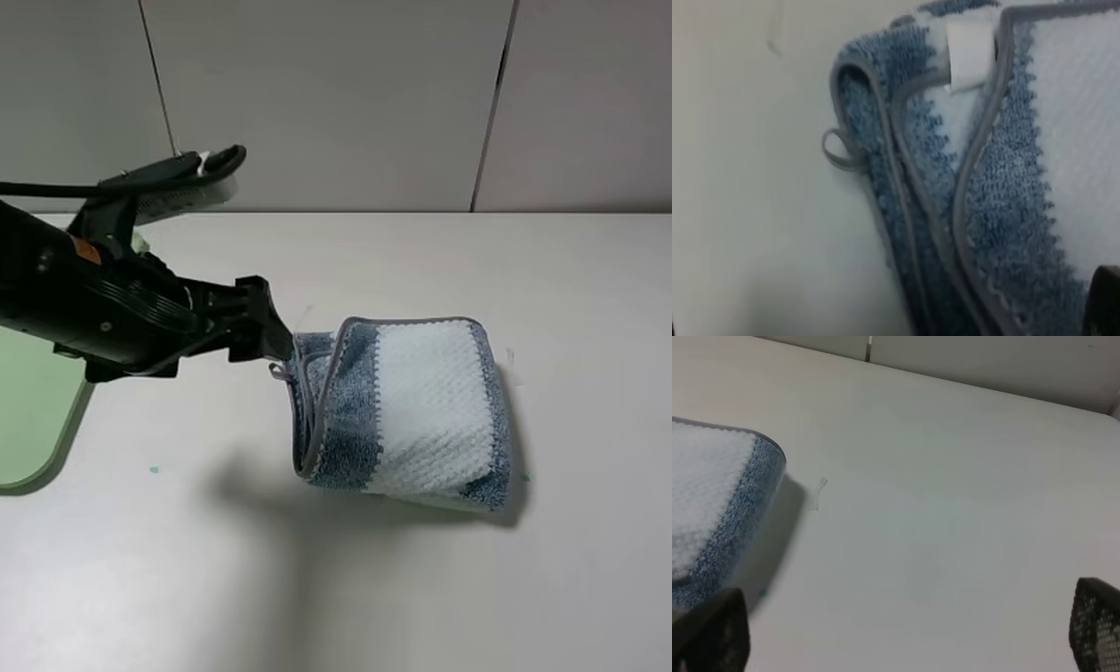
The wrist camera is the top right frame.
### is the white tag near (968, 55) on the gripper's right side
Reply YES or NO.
YES

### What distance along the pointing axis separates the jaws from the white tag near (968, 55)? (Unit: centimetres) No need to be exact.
The white tag near (968, 55): 14 centimetres.

